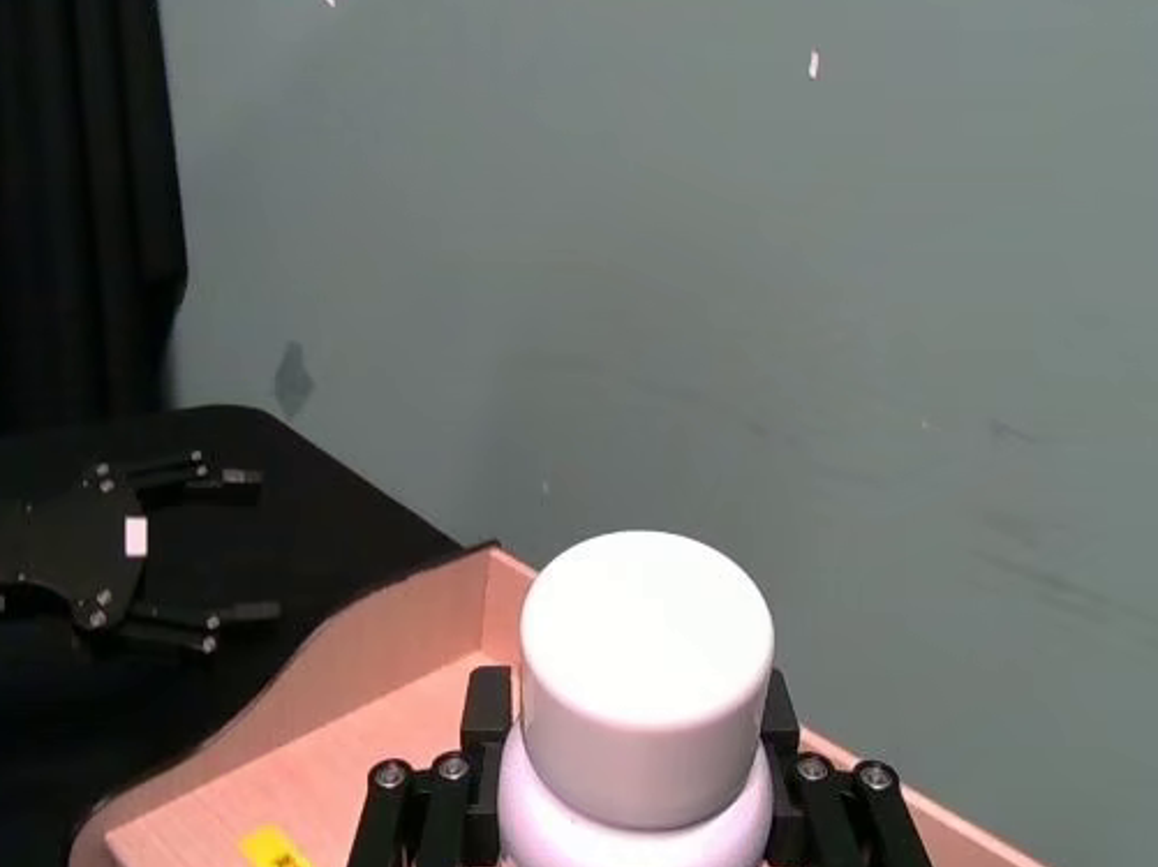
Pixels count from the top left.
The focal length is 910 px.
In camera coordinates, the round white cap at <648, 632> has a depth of 122 millimetres.
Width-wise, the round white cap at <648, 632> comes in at 31 millimetres.
